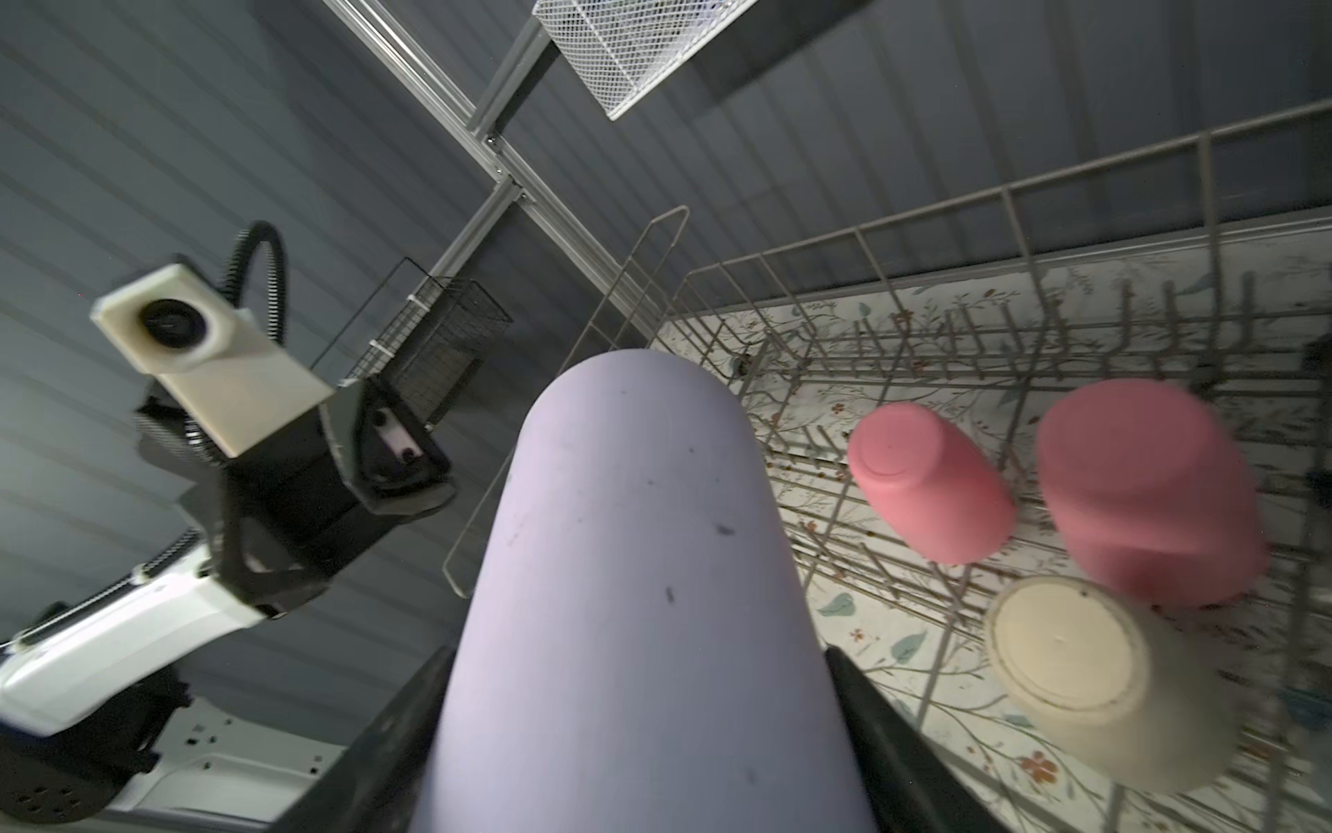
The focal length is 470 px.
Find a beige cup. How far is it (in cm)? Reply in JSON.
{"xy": [1098, 669], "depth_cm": 17.7}
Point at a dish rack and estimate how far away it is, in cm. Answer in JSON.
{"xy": [885, 351], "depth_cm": 52.5}
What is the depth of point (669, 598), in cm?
7.1
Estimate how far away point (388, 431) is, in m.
0.229
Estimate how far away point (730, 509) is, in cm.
8.9
